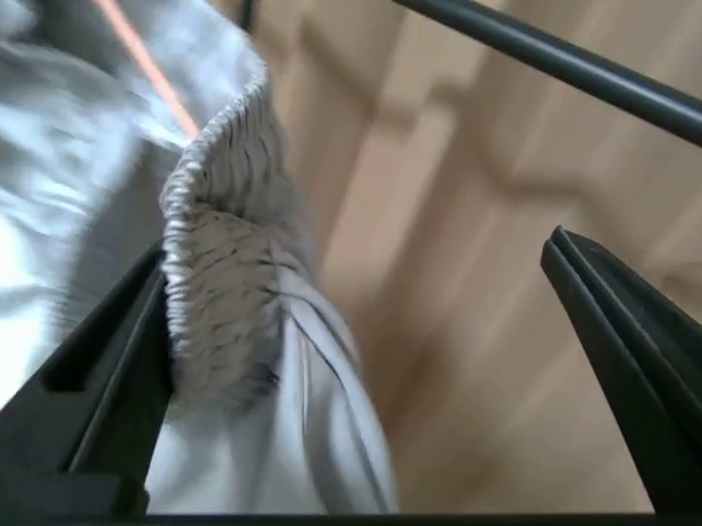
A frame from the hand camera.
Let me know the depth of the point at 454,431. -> Roughly 74.3 cm.
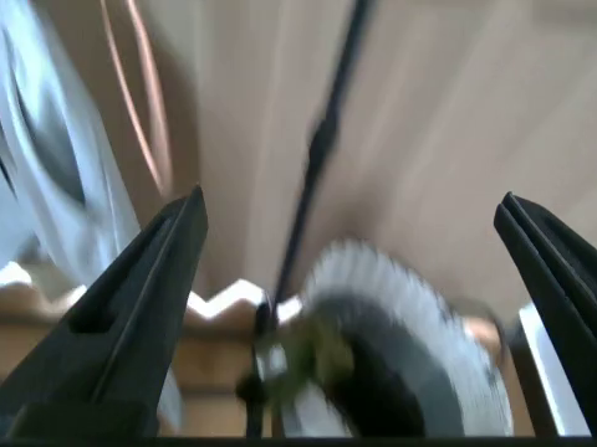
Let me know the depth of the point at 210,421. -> Roughly 99.4 cm.
